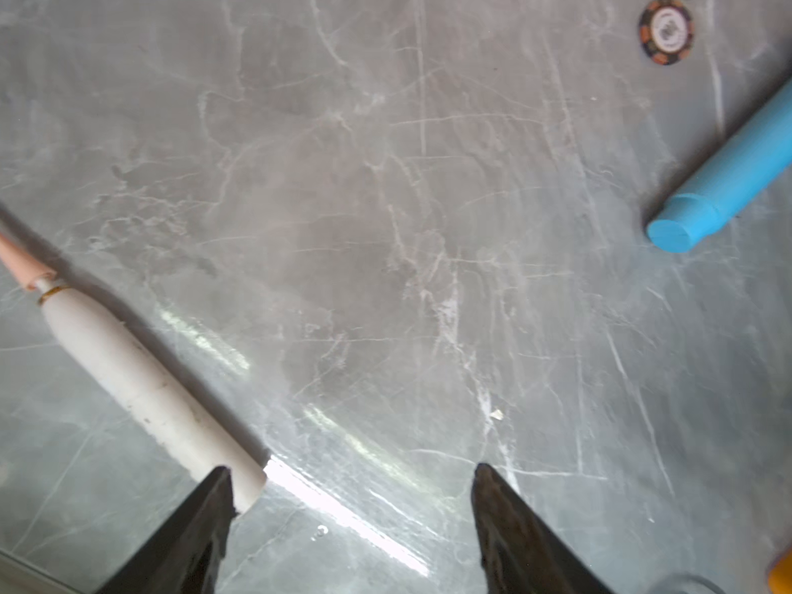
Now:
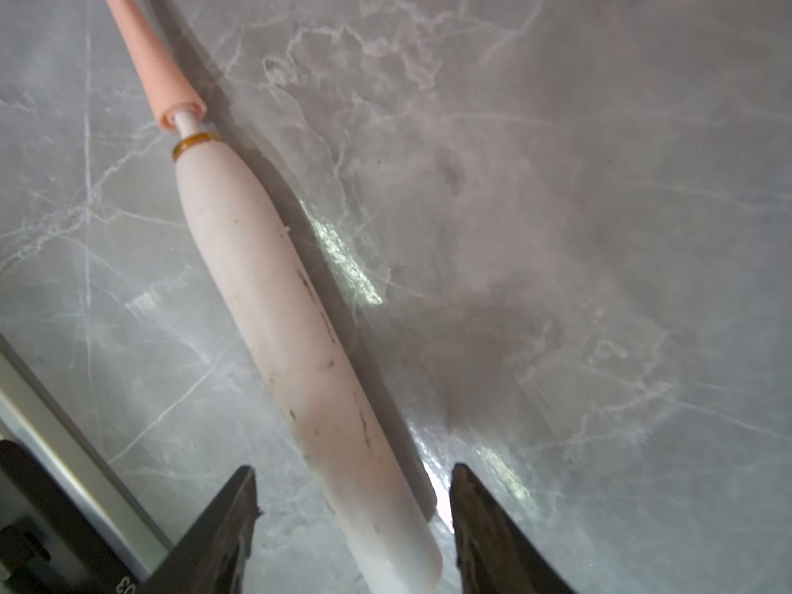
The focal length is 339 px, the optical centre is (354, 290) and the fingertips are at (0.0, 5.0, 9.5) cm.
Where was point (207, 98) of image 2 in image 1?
[54, 266]
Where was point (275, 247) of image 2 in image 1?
[116, 333]
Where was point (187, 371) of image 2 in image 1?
[71, 442]
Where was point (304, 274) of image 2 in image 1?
[138, 343]
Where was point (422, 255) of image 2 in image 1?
[207, 313]
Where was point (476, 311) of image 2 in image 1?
[244, 332]
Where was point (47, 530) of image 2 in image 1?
out of view
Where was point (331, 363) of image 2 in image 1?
[164, 384]
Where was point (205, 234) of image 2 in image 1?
[69, 340]
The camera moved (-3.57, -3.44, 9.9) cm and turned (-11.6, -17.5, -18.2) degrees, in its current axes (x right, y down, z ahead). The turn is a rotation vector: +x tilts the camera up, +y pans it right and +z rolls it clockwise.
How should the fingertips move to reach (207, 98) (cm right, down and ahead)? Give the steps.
Match in image 1: (54, 266)
Lens distortion: small, but non-square pixels can throw off triangulation
Depth ≈ 10.3 cm
Right of the camera ≈ -4.5 cm
Down from the camera ≈ -5.5 cm
Offset = (right, down, depth) - fingertips = (-4.5, -5.5, 10.3) - (0.0, 5.0, 9.5) = (-4.5, -10.5, 0.8) cm
Between the fingers? no
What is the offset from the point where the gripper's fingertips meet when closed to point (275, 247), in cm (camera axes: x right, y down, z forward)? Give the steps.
Match in image 1: (116, 333)
Lens distortion: small, but non-square pixels can throw off triangulation
Depth ≈ 9.1 cm
Right of the camera = (x - centre x) * depth / focal length = (275 - 354) * 9.1 / 339 = -2.1 cm
Down from the camera = (y - centre y) * depth / focal length = (247 - 290) * 9.1 / 339 = -1.2 cm
Offset = (right, down, depth) - fingertips = (-2.1, -1.2, 9.1) - (0.0, 5.0, 9.5) = (-2.1, -6.2, -0.4) cm
Between the fingers? no
